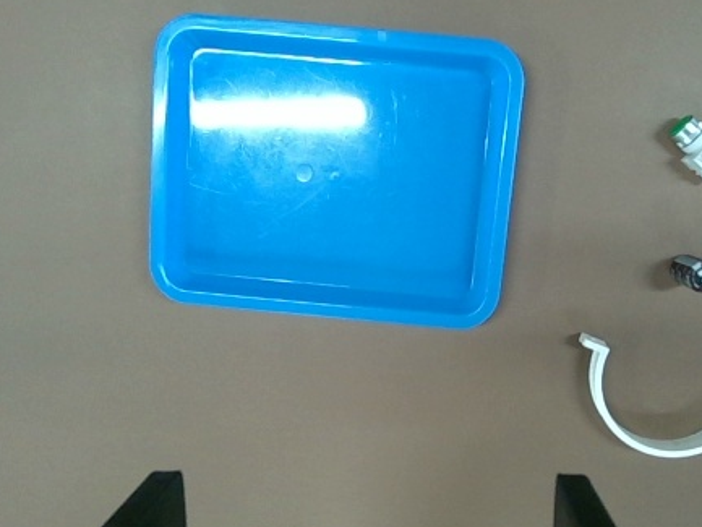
Q1. How much is the distance from the point at (587, 4) to the point at (313, 89)?
A) 0.064 m B) 0.263 m C) 0.032 m D) 0.130 m
A1. B)

Q2. How much is the distance from the point at (266, 158) to the point at (149, 120)?
A) 0.252 m B) 0.171 m C) 0.116 m D) 0.372 m
A2. C)

Q3. How much is the distance from the point at (310, 44) to the point at (566, 85)?
A) 0.424 m B) 0.238 m C) 0.134 m D) 0.755 m
A3. B)

Q4. Report the depth value at the point at (266, 158).
A) 0.138 m B) 0.290 m C) 1.289 m D) 0.612 m
A4. D)

Q5. depth from camera for the point at (587, 4)
A) 0.786 m B) 0.555 m
A5. B)

Q6. Looking at this photo, what's the depth of the point at (566, 85)?
A) 0.399 m B) 0.569 m
A6. B)

Q7. How far is the point at (167, 195) from where the picture was taken?
A) 0.307 m B) 0.606 m C) 0.432 m
A7. B)

